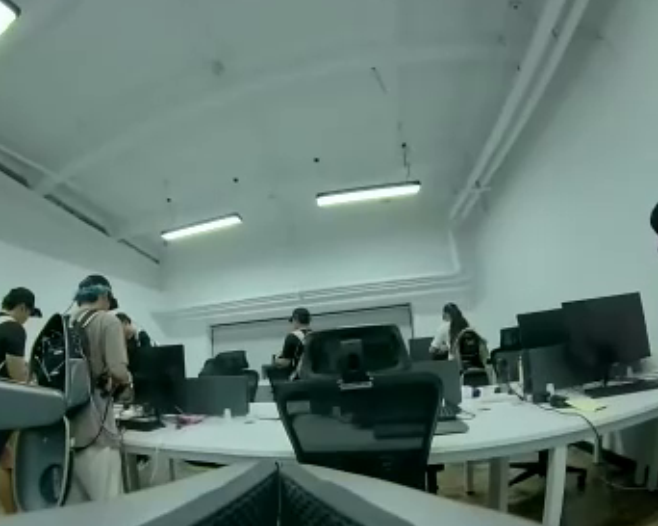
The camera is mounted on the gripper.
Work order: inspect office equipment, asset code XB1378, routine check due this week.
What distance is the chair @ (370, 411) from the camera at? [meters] Approx. 0.81 m.
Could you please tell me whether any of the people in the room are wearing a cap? Yes, at least one person is wearing a dark cap.
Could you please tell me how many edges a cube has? A cube has twelve edges.
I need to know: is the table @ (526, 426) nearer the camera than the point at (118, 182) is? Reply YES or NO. YES.
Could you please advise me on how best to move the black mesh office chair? Hold its backrest and roll it gently.
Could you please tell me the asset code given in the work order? XB1378
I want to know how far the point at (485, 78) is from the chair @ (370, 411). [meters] Approx. 3.28 m.
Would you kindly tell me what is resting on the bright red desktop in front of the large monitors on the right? The desktop is white, not red.
